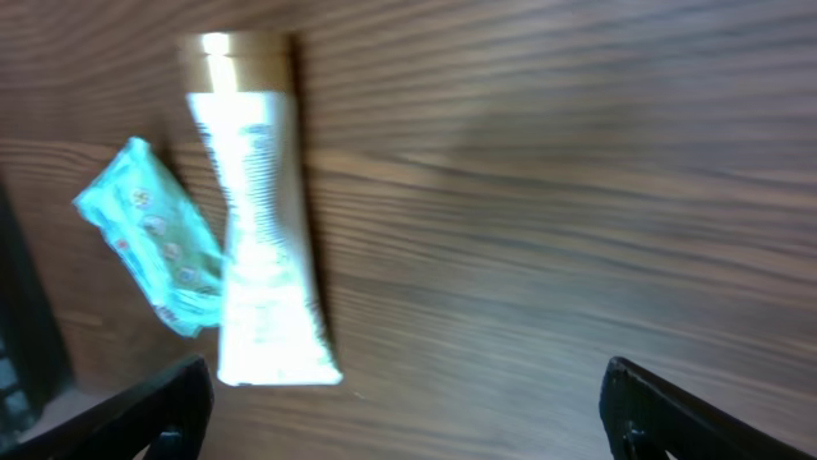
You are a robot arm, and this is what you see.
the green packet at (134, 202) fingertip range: 9 inches
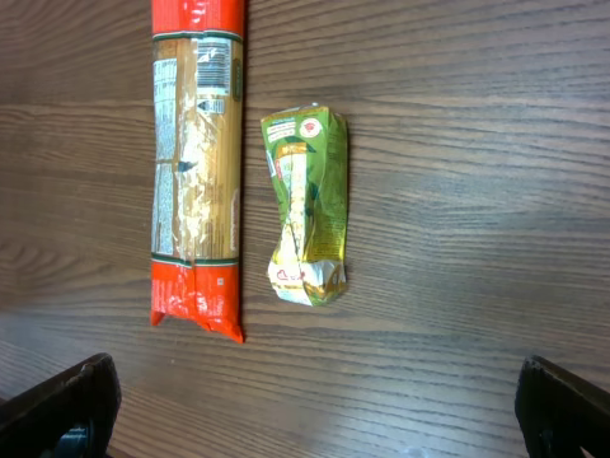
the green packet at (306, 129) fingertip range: 8 inches
